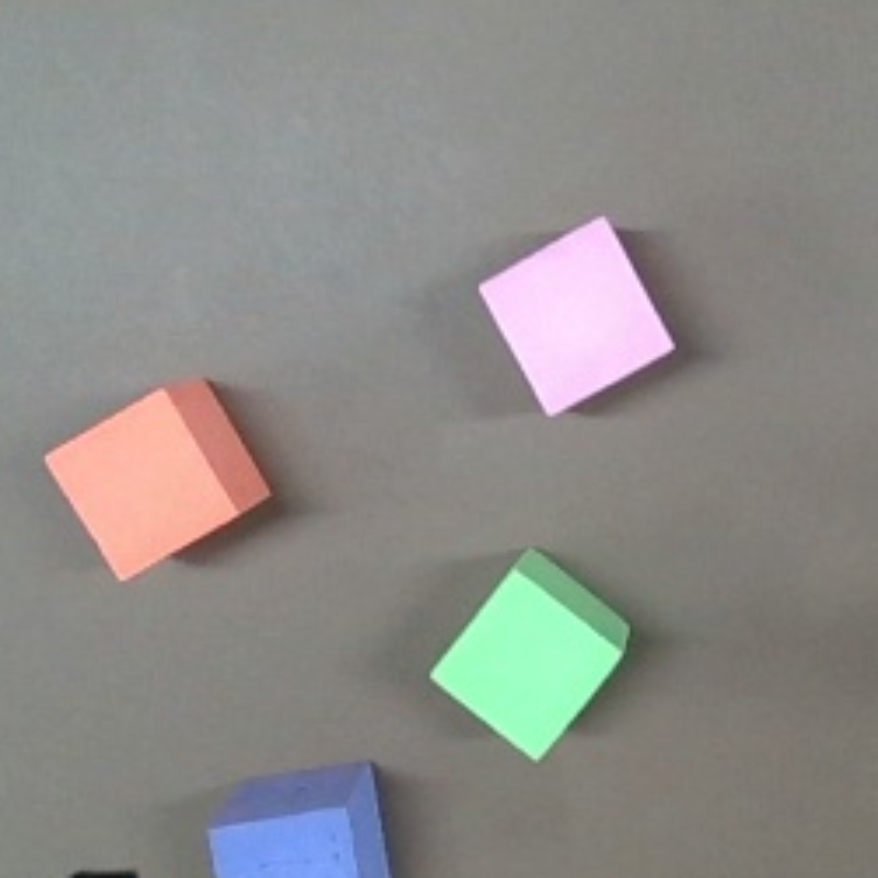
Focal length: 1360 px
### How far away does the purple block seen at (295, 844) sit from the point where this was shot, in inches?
It's 23.1 inches away.

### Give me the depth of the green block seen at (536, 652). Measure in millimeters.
578 millimeters from the camera.

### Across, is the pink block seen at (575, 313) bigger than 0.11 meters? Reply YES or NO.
NO

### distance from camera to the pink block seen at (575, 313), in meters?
Close to 0.559 meters.

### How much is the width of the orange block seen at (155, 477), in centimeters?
Roughly 7.5 centimeters.

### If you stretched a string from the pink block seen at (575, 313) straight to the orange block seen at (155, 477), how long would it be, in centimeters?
Roughly 19.0 centimeters.

